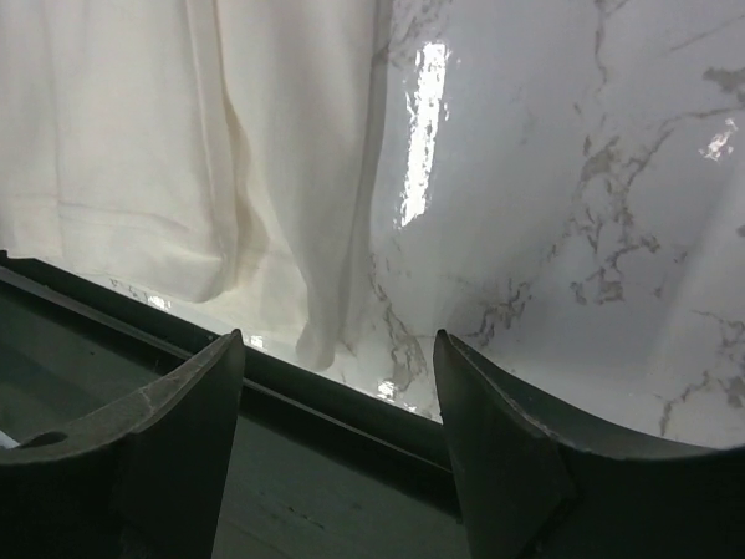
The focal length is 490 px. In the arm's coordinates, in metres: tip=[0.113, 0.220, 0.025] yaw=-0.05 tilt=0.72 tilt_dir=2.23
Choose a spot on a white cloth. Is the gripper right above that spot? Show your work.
White cloth: at (157, 133)
Spot straight below the gripper: (364, 323)
Offset right in the image ≈ -0.080 m
Offset up in the image ≈ 0.060 m
Image right, in the arm's axes = (cos(yaw), sin(yaw)) = (cos(-0.05), sin(-0.05)) = (0.999, -0.050)
Image up, in the arm's axes = (-sin(yaw), cos(yaw)) = (0.050, 0.999)
Move = offset right * image right + offset up * image up = -0.080 * (0.999, -0.050) + 0.060 * (0.050, 0.999) = (-0.077, 0.064) m
New position = tip + move = (0.113, 0.220) + (-0.077, 0.064) = (0.036, 0.284) m
Distance to move = sqrt((-0.077)^2 + 0.064^2) = 0.100 m
Lined up (within 0.02 m)? 0.100 >= 0.02, so no
